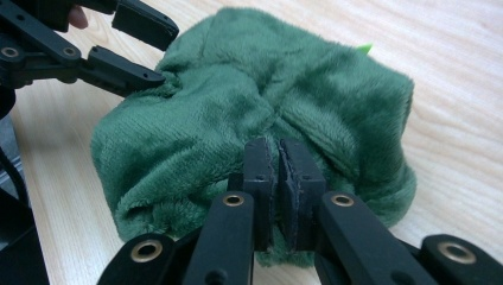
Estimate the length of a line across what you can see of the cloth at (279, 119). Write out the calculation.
Real size ≈ 14.4 cm
Edges: (95, 129), (410, 112)
Size in the image = √((410 - 95)² + (129 - 112)²) = 315 px
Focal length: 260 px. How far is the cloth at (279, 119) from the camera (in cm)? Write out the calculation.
Depth = focal length · real size / size in the image = 260 · 14.4 / 315 = 11.9 cm
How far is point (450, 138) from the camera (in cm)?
16.0
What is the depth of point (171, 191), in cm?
9.0
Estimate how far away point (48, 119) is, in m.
0.25
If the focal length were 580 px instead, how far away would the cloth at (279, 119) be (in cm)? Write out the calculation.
Depth = focal length · real size / size in the image = 580 · 14.4 / 315 = 26.5 cm
